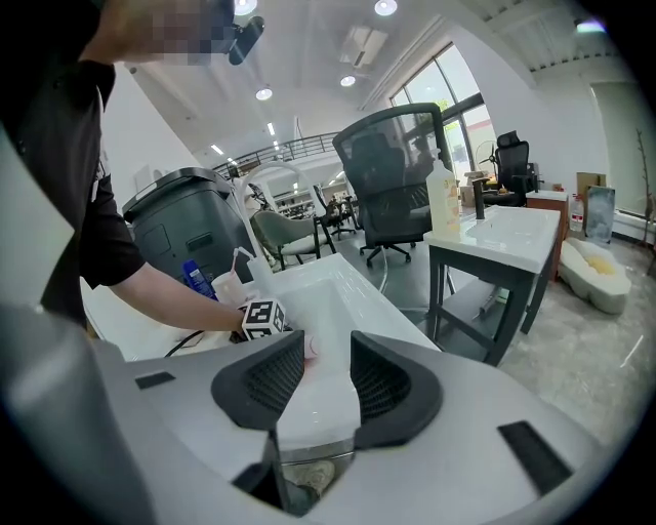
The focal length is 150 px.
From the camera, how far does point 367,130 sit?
52.1 centimetres

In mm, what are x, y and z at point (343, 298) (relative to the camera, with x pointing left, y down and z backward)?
(-33, 87, -324)

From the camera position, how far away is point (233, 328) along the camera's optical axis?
263 mm

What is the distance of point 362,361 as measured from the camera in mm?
88

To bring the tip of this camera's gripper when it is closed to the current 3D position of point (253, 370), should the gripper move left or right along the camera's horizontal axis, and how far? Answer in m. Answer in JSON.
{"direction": "left", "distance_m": 0.029}

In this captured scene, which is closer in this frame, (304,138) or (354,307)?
(354,307)

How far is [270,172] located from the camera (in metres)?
4.792

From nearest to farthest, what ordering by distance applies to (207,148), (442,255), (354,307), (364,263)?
(354,307)
(442,255)
(364,263)
(207,148)

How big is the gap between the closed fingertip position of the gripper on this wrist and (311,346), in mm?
283

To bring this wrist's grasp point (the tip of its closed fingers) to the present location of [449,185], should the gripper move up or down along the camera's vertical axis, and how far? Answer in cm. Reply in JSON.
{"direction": "up", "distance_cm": 29.0}

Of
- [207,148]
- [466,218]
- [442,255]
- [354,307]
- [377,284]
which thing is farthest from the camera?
[207,148]

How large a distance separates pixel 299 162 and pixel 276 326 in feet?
19.758

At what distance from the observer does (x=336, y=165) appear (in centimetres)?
542.9

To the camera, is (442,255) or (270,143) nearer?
(442,255)

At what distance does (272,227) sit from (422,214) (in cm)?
90.8

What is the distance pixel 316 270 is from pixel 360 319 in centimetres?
26.2

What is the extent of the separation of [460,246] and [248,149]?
6.349 m

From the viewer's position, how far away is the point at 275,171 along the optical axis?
4849 mm

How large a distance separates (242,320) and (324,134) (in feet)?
20.833

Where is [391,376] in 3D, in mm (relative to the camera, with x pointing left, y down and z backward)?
(-31, 59, -63)

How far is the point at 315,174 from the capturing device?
18.208 ft

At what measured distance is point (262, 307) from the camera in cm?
29.0

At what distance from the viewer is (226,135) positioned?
12.500ft

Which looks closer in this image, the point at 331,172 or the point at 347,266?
the point at 347,266

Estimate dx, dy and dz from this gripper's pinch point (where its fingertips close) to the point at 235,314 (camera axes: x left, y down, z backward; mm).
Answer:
(171, 55, -156)

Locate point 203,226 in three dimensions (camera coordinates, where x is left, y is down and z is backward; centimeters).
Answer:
(53.0, -13.6, -55.0)

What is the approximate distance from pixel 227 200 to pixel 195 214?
18.2 cm
